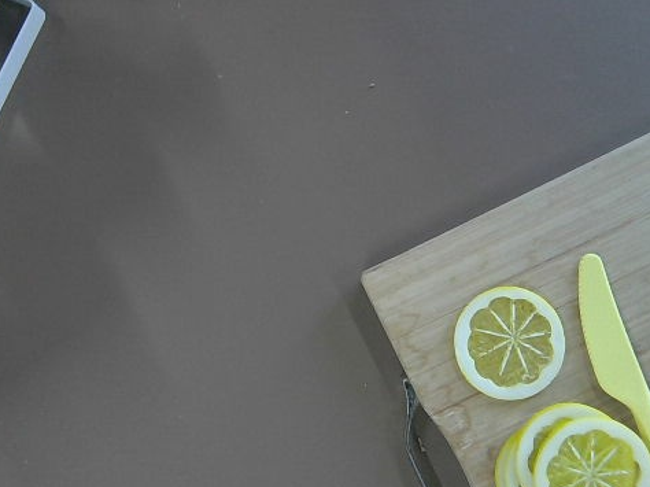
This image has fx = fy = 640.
> How far into the scene is the point at <473, 7>, counting from the camera? Answer in centimetres. Format: JSON
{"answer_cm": 37.9}
> In the actual world, the point at <140, 206> is how far from the point at <562, 218>? Answer in centimetres. Format: JSON
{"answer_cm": 24.1}
> Tell me the distance between the camera and the point at <562, 218>. Answer in centimetres. Format: JSON
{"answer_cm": 34.6}
> Out of the point at <106, 203> and the point at <621, 457>, which one is the farther away? Format: JSON
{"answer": "point at <106, 203>"}
